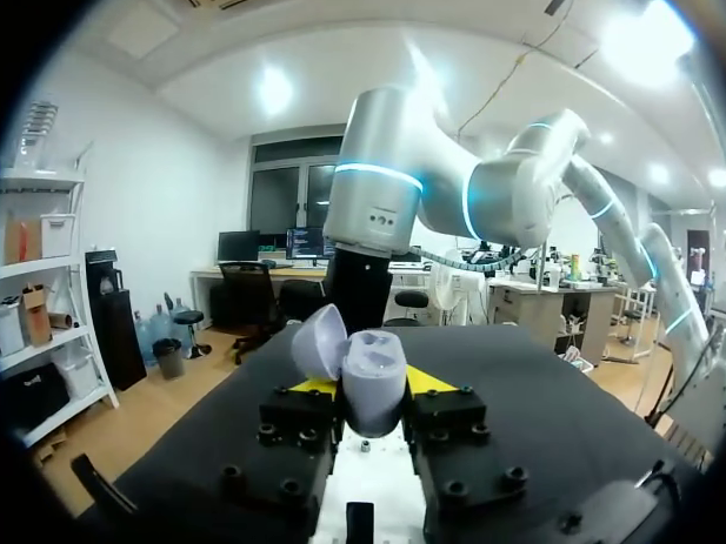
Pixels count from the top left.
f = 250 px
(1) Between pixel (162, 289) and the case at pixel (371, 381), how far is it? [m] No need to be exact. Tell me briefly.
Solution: About 2.6 meters, straight-line.
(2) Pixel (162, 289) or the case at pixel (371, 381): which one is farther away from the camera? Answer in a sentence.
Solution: Pixel (162, 289) is further.
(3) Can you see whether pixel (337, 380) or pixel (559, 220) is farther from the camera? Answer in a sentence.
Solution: Pixel (559, 220) is further away.
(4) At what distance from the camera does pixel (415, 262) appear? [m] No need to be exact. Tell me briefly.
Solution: Roughly 2.5 meters from the viewpoint.
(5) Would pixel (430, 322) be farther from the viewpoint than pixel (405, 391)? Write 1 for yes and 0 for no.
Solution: 1
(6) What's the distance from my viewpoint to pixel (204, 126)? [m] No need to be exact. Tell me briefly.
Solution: Close to 2.1 meters.
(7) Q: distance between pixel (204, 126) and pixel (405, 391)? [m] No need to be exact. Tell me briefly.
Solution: ~3.3 meters
